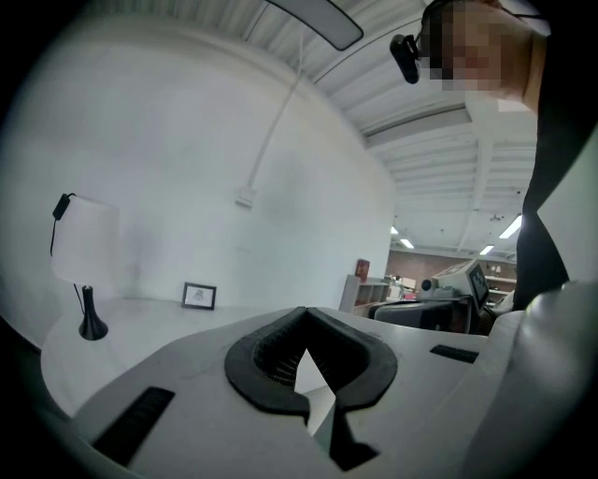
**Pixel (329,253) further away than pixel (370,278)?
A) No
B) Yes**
A

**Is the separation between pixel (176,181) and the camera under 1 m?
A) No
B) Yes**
B

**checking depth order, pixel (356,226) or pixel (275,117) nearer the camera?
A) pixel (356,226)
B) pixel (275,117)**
B

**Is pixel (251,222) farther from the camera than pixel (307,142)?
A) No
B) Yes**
A

